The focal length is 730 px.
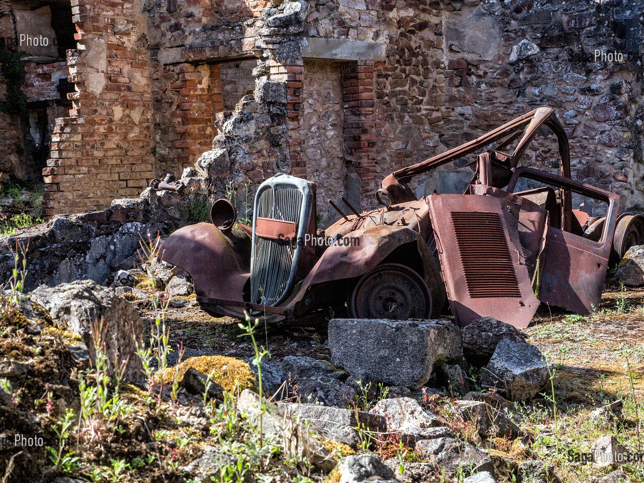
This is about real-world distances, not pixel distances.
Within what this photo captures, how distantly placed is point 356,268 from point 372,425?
6.65 ft

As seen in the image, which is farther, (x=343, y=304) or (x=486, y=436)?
(x=343, y=304)

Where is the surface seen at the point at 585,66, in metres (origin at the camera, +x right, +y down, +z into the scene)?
(3.58, -2.37, 9.85)

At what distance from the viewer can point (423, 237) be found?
6.32m

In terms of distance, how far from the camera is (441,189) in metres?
10.6

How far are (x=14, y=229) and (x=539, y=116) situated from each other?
5.91 metres

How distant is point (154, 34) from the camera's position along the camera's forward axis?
10628 millimetres

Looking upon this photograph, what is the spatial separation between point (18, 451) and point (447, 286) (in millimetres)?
4136

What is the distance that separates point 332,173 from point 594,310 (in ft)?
15.0

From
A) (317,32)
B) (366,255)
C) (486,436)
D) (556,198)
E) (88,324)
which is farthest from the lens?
(317,32)

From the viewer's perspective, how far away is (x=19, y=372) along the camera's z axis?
2557 mm

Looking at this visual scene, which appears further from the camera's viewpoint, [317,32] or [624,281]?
[317,32]

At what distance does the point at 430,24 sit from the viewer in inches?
415

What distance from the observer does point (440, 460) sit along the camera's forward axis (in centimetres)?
324

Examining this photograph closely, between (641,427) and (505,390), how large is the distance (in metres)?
0.78

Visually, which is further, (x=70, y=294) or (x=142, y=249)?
(x=142, y=249)

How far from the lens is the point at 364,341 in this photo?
4.49 meters

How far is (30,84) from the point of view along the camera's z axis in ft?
44.4

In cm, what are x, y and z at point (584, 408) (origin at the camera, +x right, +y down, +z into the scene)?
(152, 96, 421)

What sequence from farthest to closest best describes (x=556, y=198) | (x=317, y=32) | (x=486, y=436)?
(x=317, y=32) → (x=556, y=198) → (x=486, y=436)

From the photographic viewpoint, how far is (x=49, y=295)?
3203mm

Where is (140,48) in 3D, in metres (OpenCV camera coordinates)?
(-2.67, -2.83, 10.64)

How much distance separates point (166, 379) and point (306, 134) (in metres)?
6.67
